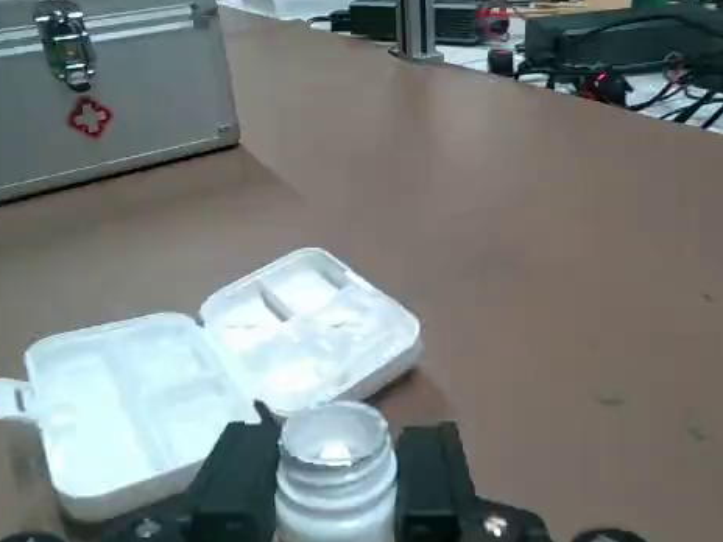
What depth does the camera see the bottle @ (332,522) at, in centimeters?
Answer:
Roughly 12.0 cm.
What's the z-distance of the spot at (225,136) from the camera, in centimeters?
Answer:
Roughly 55.6 cm.
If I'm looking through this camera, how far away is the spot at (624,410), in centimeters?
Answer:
Roughly 24.7 cm.
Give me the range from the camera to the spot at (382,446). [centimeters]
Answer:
Roughly 12.6 cm.
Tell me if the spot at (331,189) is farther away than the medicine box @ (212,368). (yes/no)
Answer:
Yes.
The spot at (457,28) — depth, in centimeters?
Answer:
Roughly 91.6 cm.
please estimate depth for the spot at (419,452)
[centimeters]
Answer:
Roughly 13.3 cm.
